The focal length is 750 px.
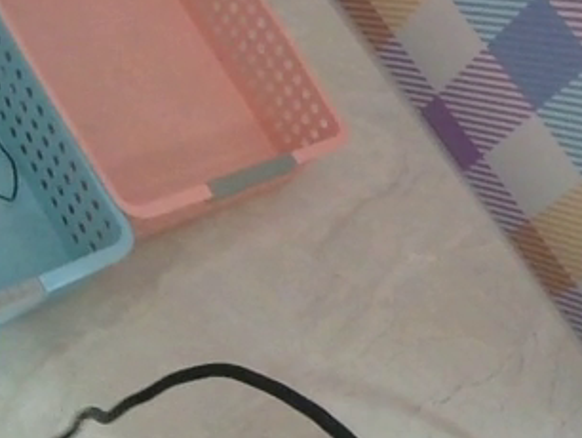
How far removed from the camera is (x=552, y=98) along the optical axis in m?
0.735

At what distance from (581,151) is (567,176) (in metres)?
0.033

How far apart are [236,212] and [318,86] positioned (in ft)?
0.403

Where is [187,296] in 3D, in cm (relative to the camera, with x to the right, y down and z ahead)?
(-7.5, 5.7, 57.0)

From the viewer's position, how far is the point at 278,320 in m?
0.594

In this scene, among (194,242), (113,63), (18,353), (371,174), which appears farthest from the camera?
(371,174)

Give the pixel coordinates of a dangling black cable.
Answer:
[217, 370]

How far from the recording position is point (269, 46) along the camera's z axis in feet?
2.098

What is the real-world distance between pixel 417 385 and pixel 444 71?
0.372m

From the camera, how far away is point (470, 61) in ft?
2.604

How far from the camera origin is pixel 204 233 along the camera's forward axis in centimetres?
60.3

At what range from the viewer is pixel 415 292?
667 mm

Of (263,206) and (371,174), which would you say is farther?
(371,174)

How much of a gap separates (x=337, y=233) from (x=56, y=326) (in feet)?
0.821

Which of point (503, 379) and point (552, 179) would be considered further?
point (552, 179)

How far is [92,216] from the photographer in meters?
0.501

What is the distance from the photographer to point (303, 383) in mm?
577

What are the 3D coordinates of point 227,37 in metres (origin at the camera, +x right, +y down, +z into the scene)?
(-0.055, -0.161, 0.672)
